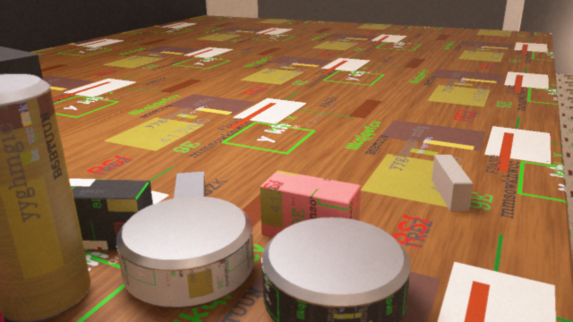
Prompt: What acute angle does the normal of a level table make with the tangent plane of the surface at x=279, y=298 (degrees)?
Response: 0°

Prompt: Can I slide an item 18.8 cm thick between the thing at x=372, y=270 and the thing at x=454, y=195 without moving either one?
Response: Nope

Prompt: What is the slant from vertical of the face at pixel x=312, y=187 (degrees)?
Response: 90°

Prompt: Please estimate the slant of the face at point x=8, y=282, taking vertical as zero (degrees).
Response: 0°

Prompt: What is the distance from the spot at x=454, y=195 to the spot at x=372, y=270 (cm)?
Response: 15.2 cm

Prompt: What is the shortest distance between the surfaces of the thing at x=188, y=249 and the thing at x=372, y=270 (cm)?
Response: 1.3 cm

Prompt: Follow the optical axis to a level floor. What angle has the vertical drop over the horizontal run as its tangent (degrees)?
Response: 23°

